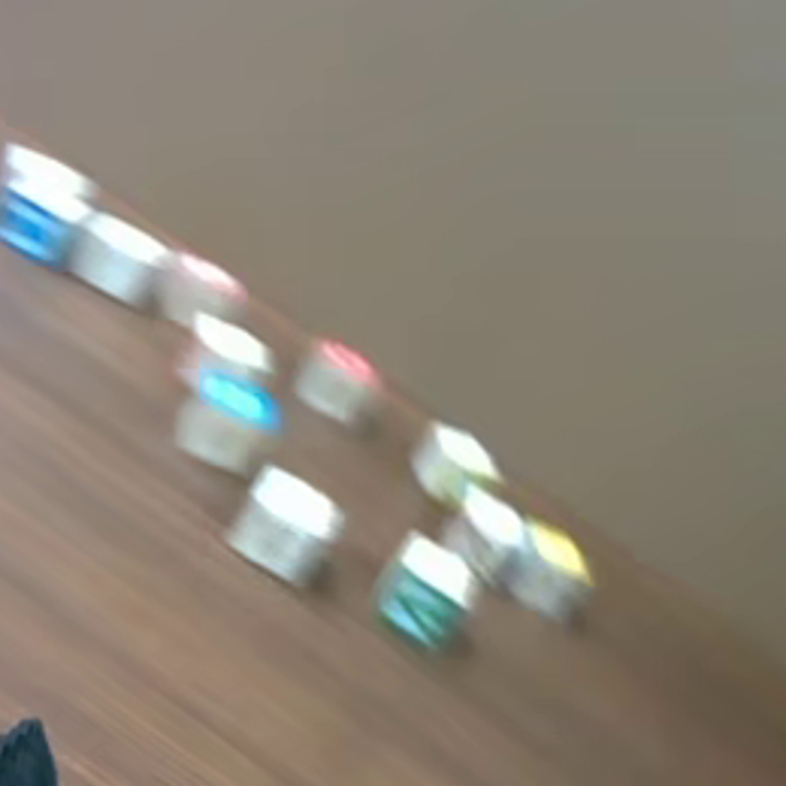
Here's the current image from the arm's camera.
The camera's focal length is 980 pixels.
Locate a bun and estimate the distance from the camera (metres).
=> This image doesn't seem to have a bun in it.
Find any loose cubes and give the pixel.
=> x=288, y=518
